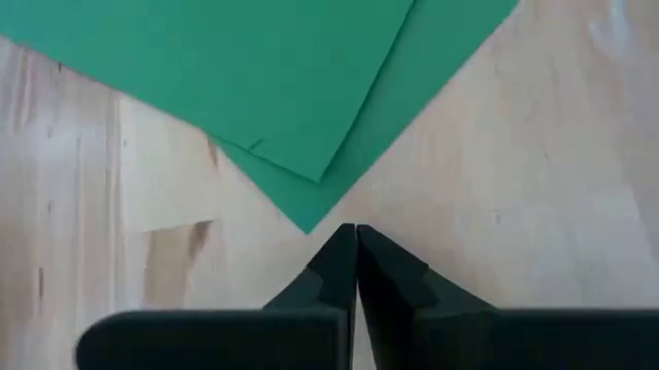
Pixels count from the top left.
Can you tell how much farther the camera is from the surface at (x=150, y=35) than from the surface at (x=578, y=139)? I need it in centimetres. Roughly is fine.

4 cm

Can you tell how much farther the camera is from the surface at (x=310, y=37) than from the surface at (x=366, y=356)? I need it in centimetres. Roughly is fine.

2 cm

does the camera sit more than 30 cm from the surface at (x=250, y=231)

no

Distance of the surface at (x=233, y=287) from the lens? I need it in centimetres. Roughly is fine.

12 cm

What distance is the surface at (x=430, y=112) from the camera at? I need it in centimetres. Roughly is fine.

12 cm

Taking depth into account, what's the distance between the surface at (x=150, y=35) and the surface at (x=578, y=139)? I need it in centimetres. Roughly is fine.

17 cm

